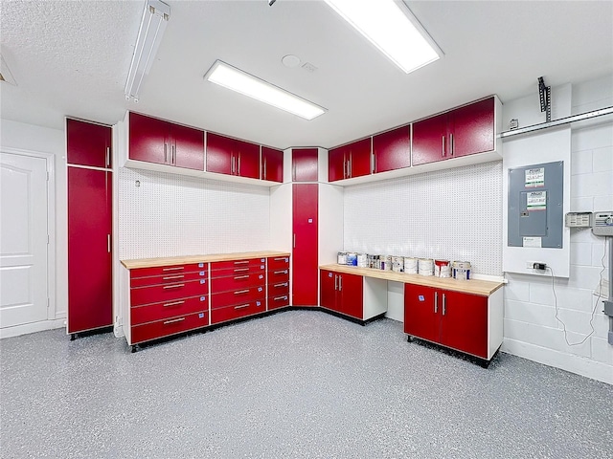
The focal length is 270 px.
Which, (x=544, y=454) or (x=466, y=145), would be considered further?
(x=466, y=145)

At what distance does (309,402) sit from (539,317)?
2.50 m

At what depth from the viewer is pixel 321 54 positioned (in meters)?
2.09

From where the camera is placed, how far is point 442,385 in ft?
7.59

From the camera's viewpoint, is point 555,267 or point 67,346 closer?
point 555,267

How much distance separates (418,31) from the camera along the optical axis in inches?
72.3

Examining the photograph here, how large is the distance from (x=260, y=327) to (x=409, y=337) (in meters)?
1.94

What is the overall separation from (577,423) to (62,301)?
18.6ft

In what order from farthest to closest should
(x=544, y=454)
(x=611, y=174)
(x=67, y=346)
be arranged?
(x=67, y=346)
(x=611, y=174)
(x=544, y=454)

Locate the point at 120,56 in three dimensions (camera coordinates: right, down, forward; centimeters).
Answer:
(-149, -138, 213)

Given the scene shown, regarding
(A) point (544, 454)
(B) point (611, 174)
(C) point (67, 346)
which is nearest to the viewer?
(A) point (544, 454)

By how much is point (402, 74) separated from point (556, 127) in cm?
164

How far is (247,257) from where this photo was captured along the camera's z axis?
391cm

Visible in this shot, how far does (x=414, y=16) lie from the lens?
5.65ft

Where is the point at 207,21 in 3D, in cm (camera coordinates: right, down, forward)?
(-65, -138, 176)

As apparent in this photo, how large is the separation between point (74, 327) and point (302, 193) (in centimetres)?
355

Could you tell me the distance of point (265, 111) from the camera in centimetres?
311

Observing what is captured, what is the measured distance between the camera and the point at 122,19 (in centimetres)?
175

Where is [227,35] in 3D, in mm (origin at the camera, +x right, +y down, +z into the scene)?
(-560, -1375, 1890)

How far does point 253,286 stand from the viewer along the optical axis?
3973 millimetres

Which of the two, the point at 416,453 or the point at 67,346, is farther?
the point at 67,346

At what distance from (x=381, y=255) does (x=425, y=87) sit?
238 cm

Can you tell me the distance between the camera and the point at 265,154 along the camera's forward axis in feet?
14.5
